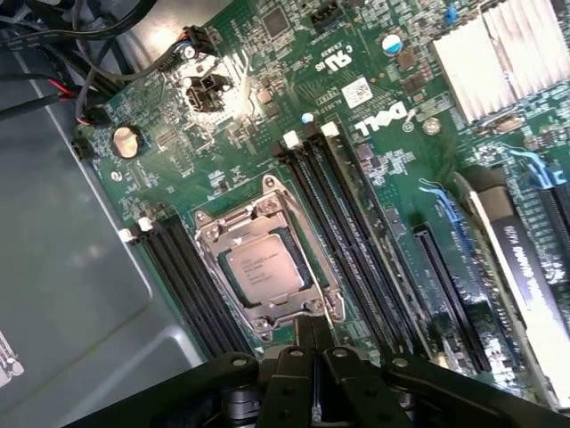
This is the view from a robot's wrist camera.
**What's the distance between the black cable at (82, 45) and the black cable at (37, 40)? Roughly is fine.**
Estimated: 0.02 meters.

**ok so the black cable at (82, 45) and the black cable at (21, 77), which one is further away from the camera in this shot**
The black cable at (21, 77), by depth.

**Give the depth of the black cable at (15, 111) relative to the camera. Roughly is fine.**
Depth: 0.20 meters.

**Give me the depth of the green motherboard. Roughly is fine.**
Roughly 0.19 meters from the viewpoint.

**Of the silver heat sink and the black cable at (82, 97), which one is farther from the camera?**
The farther one is the black cable.

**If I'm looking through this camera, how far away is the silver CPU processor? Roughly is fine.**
Somewhere near 0.22 meters.

